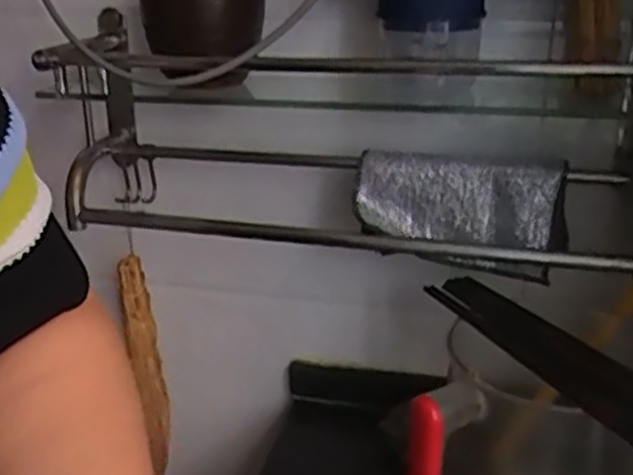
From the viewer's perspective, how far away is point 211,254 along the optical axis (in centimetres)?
72.7

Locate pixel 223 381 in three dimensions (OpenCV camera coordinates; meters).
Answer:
(-0.100, 0.155, 0.794)

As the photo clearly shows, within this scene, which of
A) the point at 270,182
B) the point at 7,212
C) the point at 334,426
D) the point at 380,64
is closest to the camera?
the point at 7,212

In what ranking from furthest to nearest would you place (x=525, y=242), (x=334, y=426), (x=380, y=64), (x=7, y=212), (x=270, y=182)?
(x=334, y=426)
(x=270, y=182)
(x=525, y=242)
(x=380, y=64)
(x=7, y=212)

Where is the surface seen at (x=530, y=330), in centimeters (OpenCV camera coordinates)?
(16.4, 7.2, 57.5)

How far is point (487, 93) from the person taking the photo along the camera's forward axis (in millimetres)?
608

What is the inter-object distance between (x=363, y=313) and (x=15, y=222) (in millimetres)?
521

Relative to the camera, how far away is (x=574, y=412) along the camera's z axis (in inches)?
19.29

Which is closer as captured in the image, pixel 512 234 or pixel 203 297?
pixel 512 234

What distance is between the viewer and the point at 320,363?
80.1 centimetres

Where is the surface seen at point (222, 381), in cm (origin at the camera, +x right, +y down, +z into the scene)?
(-10.2, 15.5, 79.5)

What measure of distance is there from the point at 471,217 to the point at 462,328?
97mm

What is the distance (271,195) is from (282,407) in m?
0.254

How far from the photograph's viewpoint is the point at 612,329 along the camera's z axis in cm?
61.5

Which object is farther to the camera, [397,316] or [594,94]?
[397,316]

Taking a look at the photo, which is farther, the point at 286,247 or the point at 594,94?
the point at 286,247

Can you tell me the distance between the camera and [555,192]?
0.600m

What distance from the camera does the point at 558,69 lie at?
1.684 feet

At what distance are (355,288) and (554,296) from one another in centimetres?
20.6

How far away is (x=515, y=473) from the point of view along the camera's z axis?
64.9 cm

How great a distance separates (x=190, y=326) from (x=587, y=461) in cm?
40.8

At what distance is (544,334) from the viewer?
56.9cm

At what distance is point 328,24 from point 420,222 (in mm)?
198
